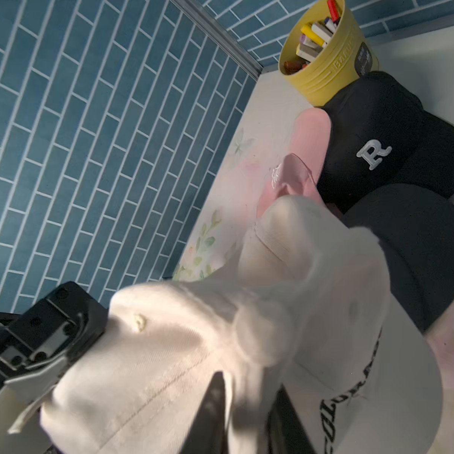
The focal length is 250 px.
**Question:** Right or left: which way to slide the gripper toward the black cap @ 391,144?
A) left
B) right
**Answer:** B) right

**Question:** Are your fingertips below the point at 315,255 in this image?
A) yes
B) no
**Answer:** A) yes

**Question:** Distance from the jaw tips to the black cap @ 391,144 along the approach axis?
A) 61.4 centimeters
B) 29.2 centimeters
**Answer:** B) 29.2 centimeters

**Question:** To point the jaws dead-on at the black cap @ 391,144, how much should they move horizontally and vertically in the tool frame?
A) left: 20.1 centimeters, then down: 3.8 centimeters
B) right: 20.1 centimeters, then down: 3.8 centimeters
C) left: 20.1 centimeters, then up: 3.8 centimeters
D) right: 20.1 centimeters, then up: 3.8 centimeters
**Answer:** D) right: 20.1 centimeters, then up: 3.8 centimeters

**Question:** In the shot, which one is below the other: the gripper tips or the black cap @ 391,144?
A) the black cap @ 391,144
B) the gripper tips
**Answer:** B) the gripper tips

